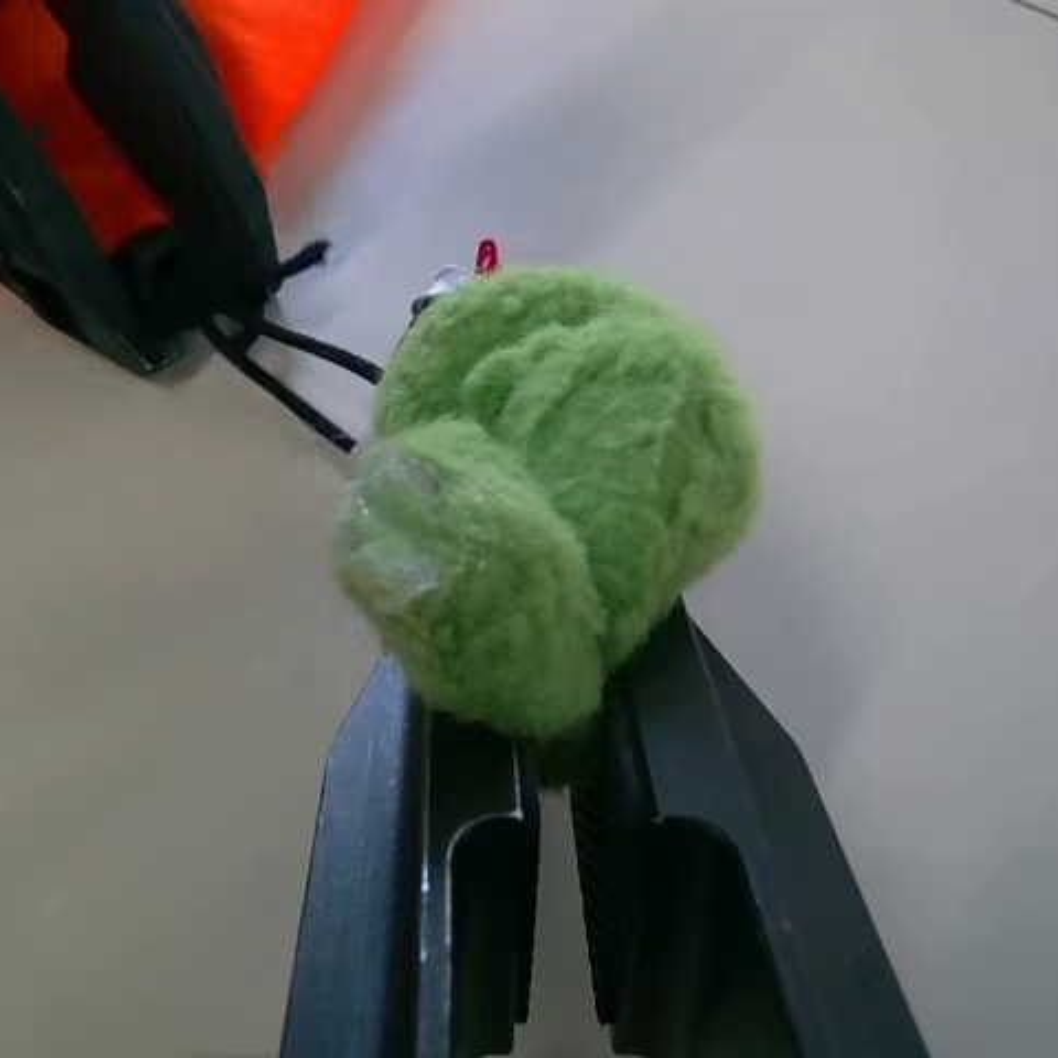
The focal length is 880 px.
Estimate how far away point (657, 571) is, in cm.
6.7
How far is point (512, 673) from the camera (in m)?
0.06
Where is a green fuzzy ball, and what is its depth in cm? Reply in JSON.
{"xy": [556, 472], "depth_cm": 6.8}
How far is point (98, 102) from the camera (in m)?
0.14
